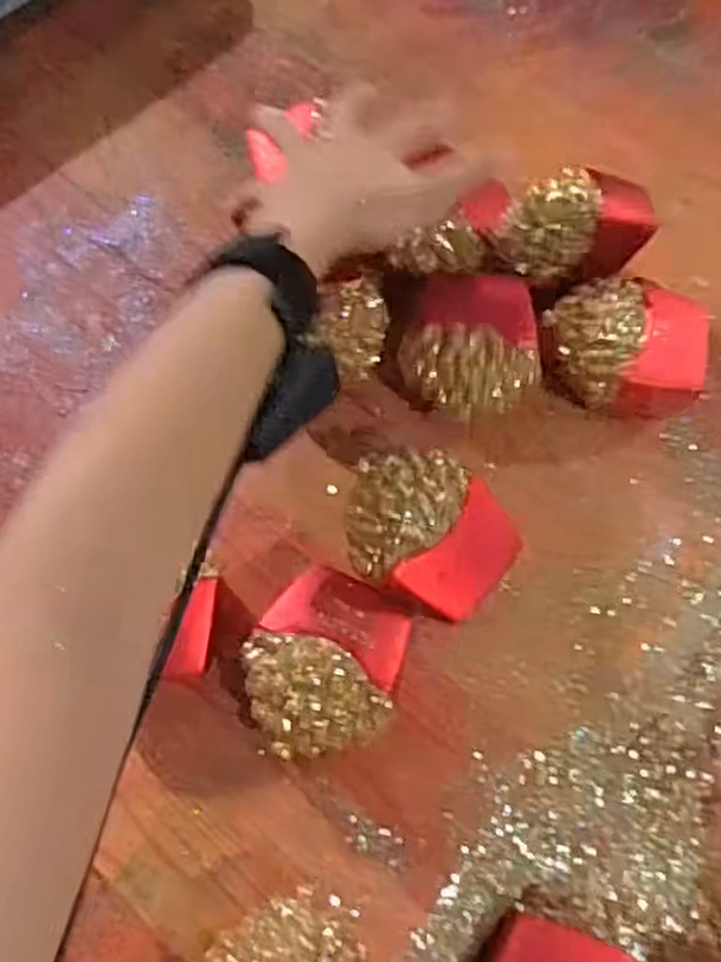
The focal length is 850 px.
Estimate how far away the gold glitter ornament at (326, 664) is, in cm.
40.3
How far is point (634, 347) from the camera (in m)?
0.449
